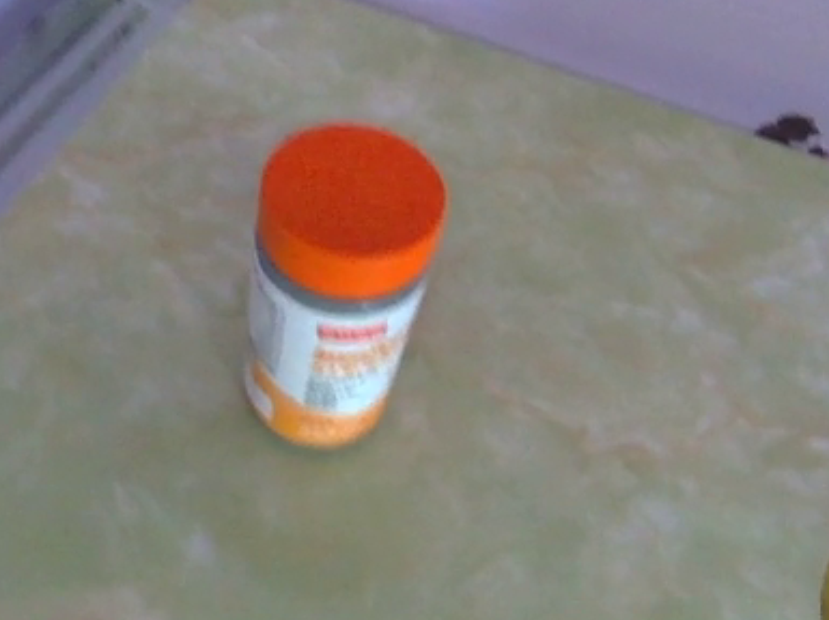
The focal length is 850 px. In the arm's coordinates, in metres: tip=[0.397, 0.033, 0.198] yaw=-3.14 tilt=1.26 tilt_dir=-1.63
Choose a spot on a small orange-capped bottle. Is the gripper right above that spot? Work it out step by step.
Small orange-capped bottle: at (343, 287)
Going straight down, the gripper lands: below the image
Offset right in the image ≈ -0.001 m
Offset up in the image ≈ 0.103 m
Image right, in the arm's axes = (cos(yaw), sin(yaw)) = (cos(-3.14), sin(-3.14)) = (-1.000, -0.002)
Image up, in the arm's axes = (-sin(yaw), cos(yaw)) = (0.002, -1.000)
Move = offset right × image right + offset up × image up = -0.001 × (-1.000, -0.002) + 0.103 × (0.002, -1.000) = (0.001, -0.103) m
New position = tip + move = (0.397, 0.033) + (0.001, -0.103) = (0.398, -0.070) m
Distance to move = √(0.001² + (-0.103)²) = 0.103 m
Lined up (within 0.02 m)? 0.103 ≥ 0.02, so no
